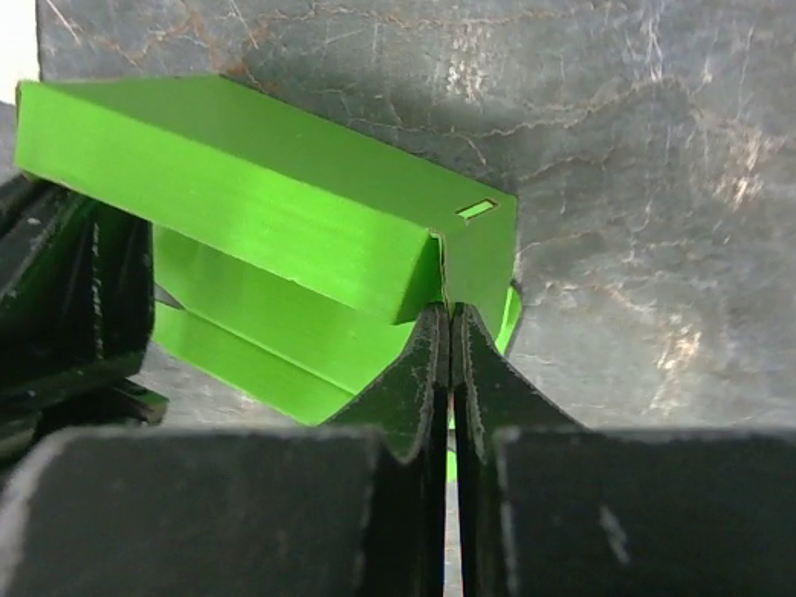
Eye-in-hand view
[request] Which way, left or right, should a helper shove the white paper slip, as seen by the camera, so the gap between it and the gripper grows?
(A) right
(B) left
[reply] (B)
[request] Would shoving the white paper slip leftward bring it closer to the middle of the picture?
(A) no
(B) yes
[reply] (A)
